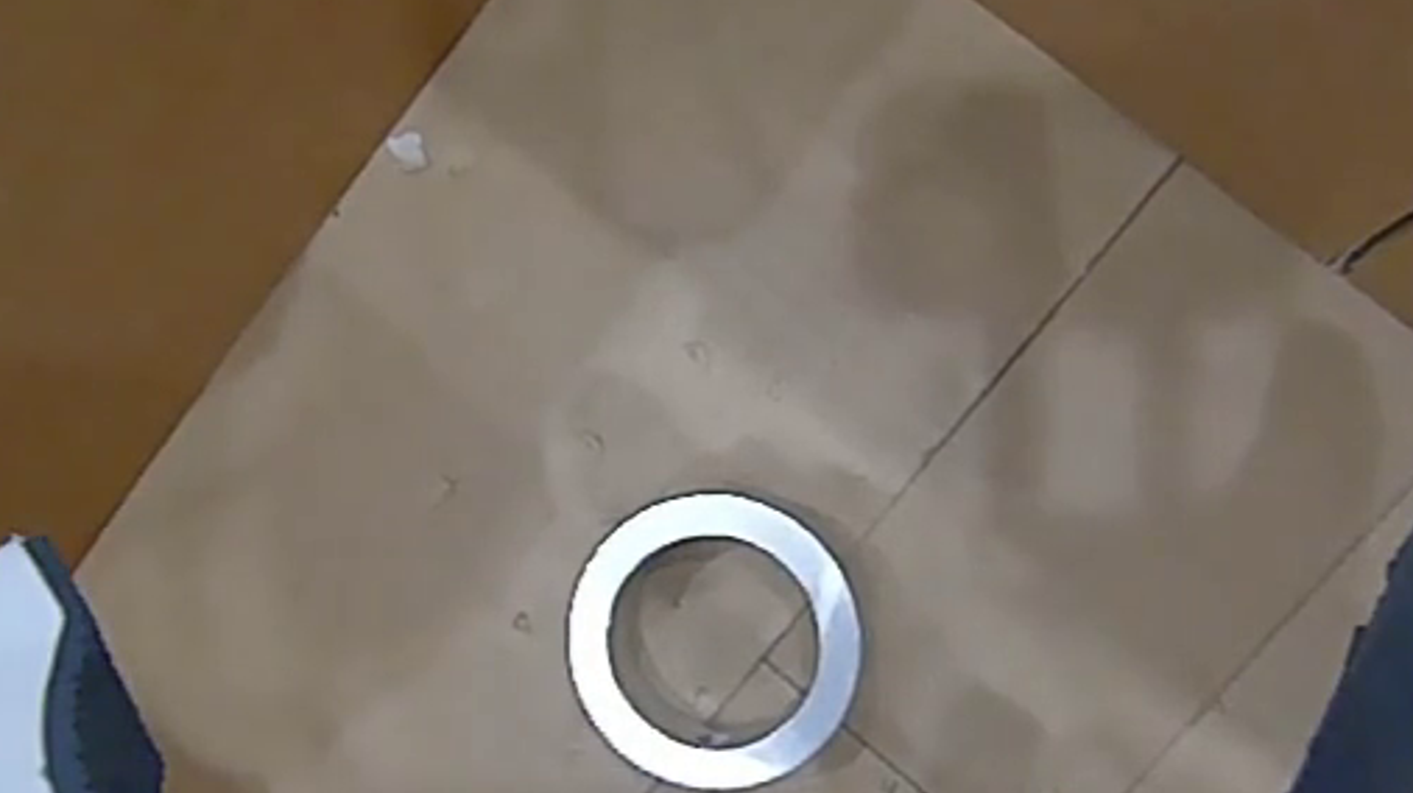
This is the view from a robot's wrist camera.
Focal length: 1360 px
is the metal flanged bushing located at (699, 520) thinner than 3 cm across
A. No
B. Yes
A
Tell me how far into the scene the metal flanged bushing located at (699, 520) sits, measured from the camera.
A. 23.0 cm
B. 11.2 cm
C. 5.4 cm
A
